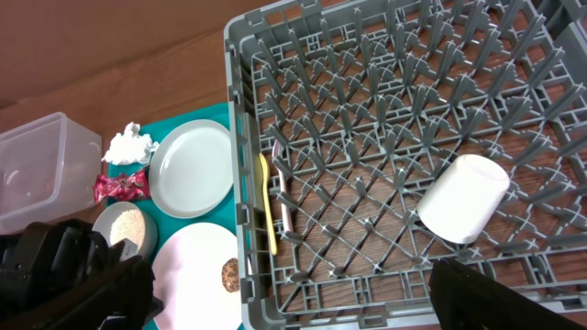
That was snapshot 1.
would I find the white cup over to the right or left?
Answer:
right
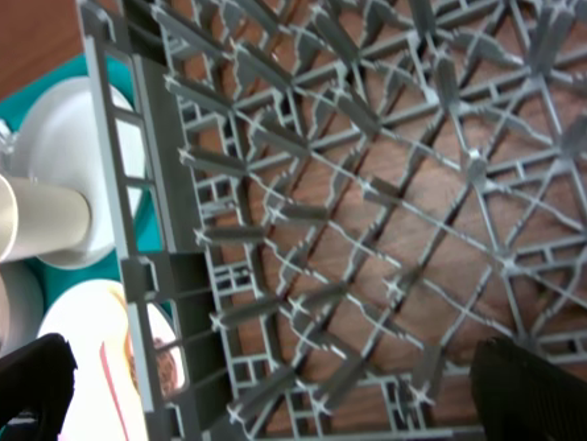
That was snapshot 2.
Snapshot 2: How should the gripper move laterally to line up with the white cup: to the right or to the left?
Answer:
left
